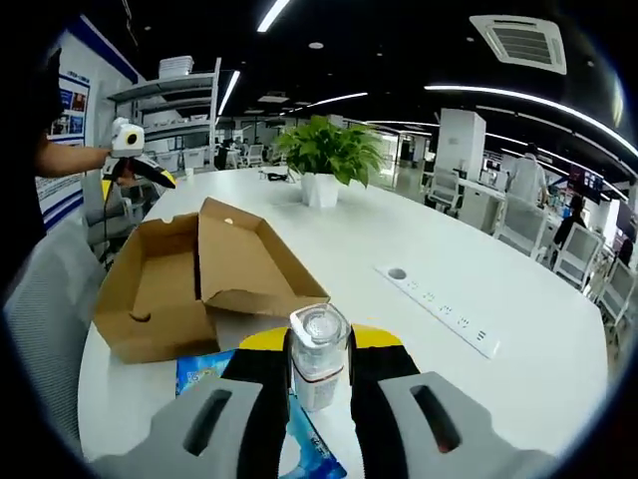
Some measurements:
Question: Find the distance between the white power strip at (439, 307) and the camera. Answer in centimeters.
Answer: It's 31 centimeters away.

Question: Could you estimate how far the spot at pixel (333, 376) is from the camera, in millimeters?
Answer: Estimated at 108 millimeters.

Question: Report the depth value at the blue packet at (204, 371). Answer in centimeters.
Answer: 16 centimeters.

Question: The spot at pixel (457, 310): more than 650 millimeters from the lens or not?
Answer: no

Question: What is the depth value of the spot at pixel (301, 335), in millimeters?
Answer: Somewhere near 97 millimeters.

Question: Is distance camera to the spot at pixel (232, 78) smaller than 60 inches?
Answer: no

